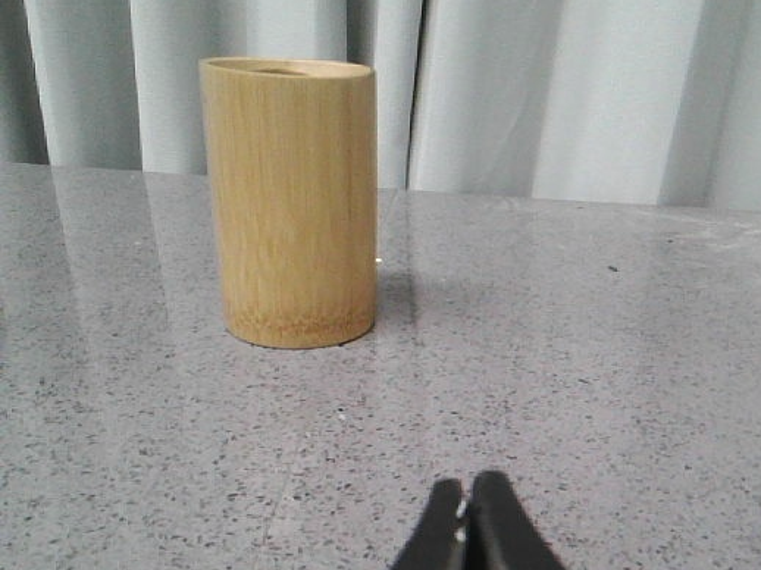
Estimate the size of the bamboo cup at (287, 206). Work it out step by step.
Real size ≈ 14.7 cm
Endpoints: (287, 60), (287, 347)
Size in the image = 347 - 60 = 287 px
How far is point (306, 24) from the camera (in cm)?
60.7
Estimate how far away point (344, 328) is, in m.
0.359
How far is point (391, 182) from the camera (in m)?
0.664
